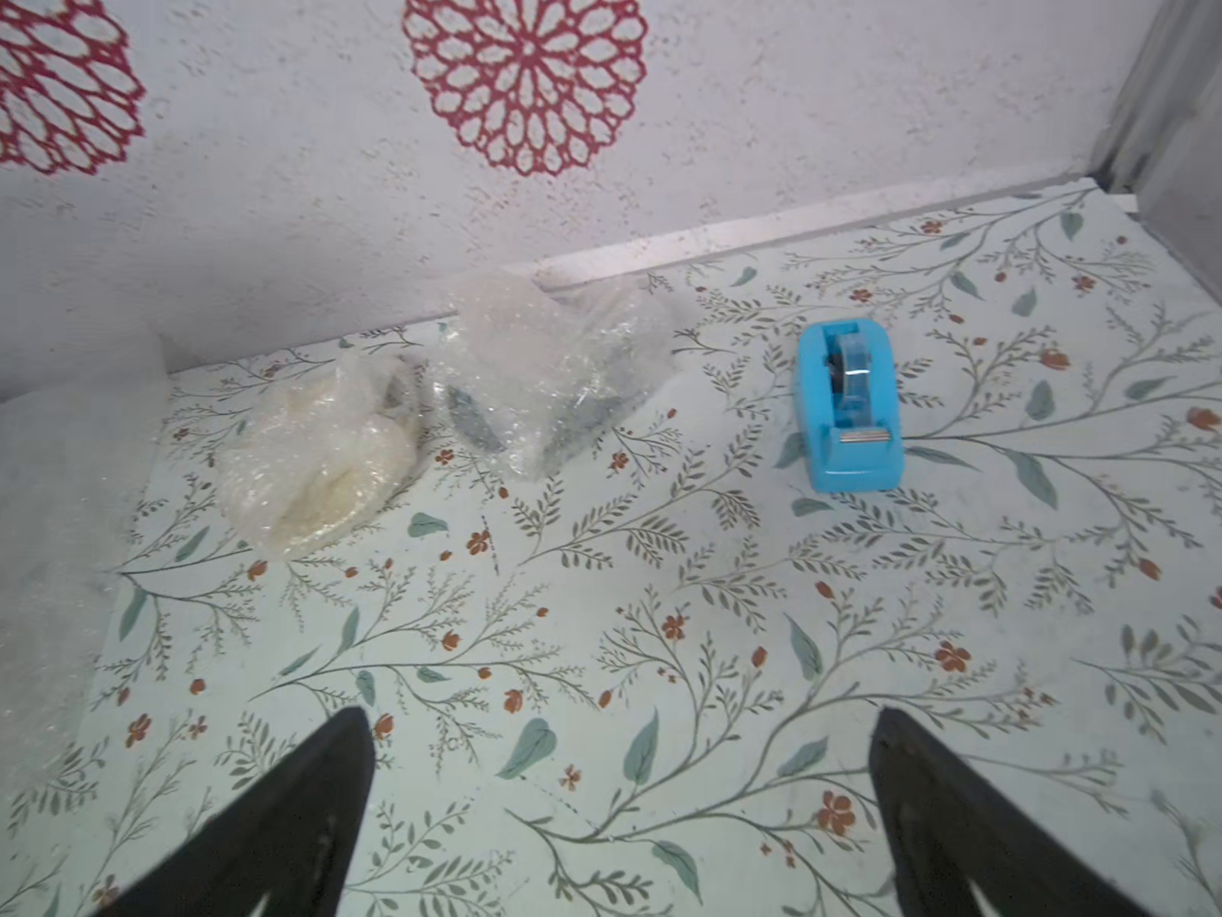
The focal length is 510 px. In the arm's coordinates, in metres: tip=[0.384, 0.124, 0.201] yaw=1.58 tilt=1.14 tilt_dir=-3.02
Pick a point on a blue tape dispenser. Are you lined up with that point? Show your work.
Blue tape dispenser: at (845, 351)
Going straight down, the gripper lands at: (722, 824)
Offset right in the image ≈ 0.101 m
Offset up in the image ≈ 0.211 m
Image right, in the arm's axes = (cos(yaw), sin(yaw)) = (cos(1.58), sin(1.58)) = (-0.009, 1.000)
Image up, in the arm's axes = (-sin(yaw), cos(yaw)) = (-1.000, -0.009)
Move = offset right × image right + offset up × image up = 0.101 × (-0.009, 1.000) + 0.211 × (-1.000, -0.009) = (-0.212, 0.099) m
Goal = tip + move = (0.384, 0.124) + (-0.212, 0.099) = (0.172, 0.223) m
Distance to move = √((-0.212)² + 0.099²) = 0.234 m
Lined up (within 0.02 m)? 0.234 ≥ 0.02, so no
